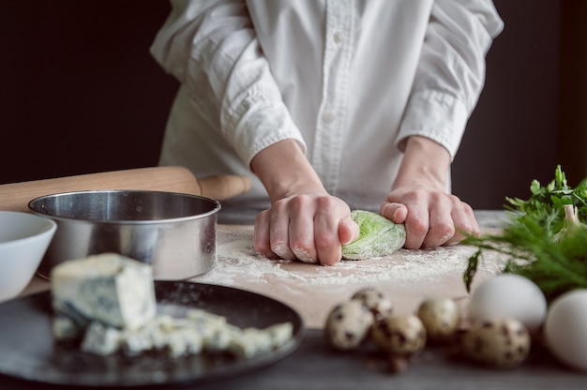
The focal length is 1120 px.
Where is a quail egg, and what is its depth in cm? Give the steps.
Pixel: (497, 343)
Endpoints: (462, 344), (530, 342)
Size in pixels = √((530 − 462)² + (344 − 342)²) = 68 px
Real size ≈ 4.4 cm
Depth = focal length × real size / size in pixels = 1120 × 4.4 / 68 = 72.5 cm
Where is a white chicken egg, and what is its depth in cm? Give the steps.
Pixel: (509, 301)
Endpoints: (471, 295), (547, 307)
Size in pixels = √((547 − 471)² + (307 − 295)²) = 77 px
Real size ≈ 5.3 cm
Depth = focal length × real size / size in pixels = 1120 × 5.3 / 77 = 77.1 cm
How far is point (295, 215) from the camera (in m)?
1.005
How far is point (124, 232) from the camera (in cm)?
88.1
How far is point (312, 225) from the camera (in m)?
1.000
